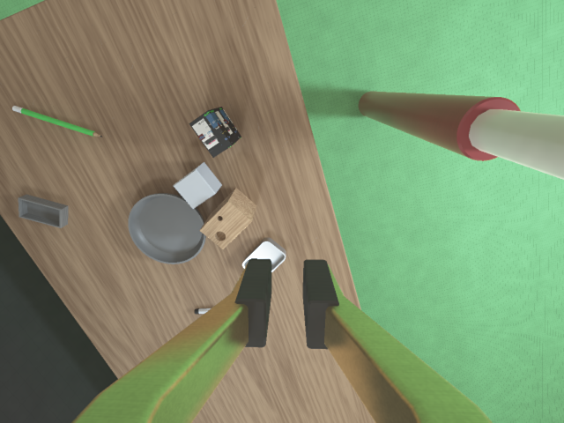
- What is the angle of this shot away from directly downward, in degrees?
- 22 deg
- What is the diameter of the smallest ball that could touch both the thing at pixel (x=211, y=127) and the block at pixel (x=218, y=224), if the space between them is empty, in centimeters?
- 7 cm
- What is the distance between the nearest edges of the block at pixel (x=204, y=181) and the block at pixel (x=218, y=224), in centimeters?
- 2 cm
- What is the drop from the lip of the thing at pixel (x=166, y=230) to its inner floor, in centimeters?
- 2 cm
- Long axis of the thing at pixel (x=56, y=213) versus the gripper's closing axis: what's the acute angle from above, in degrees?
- 16 deg
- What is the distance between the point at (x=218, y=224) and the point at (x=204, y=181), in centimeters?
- 7 cm
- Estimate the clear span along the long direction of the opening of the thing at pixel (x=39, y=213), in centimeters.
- 7 cm
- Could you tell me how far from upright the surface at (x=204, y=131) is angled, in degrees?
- 90 deg
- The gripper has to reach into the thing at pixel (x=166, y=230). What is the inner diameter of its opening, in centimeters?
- 13 cm
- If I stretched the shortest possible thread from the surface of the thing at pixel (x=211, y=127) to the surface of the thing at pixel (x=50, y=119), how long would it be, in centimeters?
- 17 cm
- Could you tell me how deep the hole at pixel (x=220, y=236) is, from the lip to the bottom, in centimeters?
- 1 cm
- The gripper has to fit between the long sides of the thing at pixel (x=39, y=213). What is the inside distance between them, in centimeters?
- 3 cm
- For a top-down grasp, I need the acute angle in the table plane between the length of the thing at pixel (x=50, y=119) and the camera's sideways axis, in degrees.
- 18 deg
